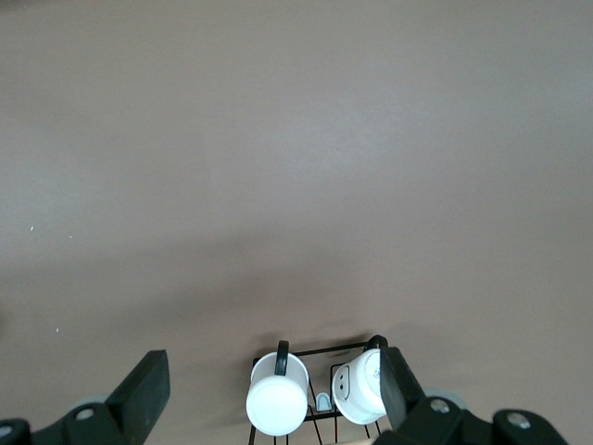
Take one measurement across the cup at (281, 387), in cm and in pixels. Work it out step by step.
Physical size ≈ 8.1 cm
Edges: (251, 386), (307, 389)
Size in the image = √((307 - 251)² + (389 - 386)²) = 56 px
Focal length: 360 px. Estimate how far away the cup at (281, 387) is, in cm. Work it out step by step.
Depth = focal length · physical size / size in the image = 360 · 8.1 / 56 = 52.1 cm
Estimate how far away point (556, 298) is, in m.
0.648
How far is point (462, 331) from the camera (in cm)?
65.3
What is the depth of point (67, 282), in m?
0.628
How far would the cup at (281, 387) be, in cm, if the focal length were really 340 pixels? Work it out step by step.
Depth = focal length · physical size / size in the image = 340 · 8.1 / 56 = 49.2 cm
